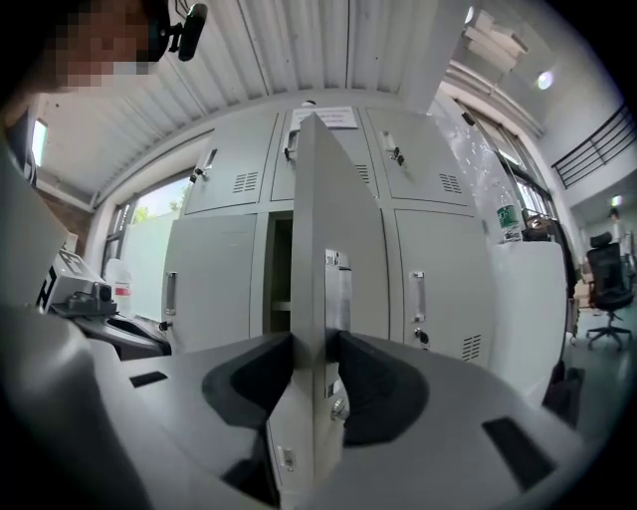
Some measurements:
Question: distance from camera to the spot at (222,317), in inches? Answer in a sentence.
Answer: The depth of the spot at (222,317) is 11 inches.

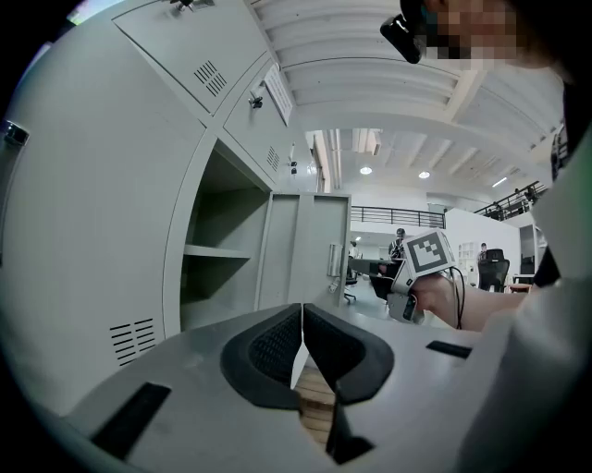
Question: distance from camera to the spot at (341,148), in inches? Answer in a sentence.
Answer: The depth of the spot at (341,148) is 184 inches.

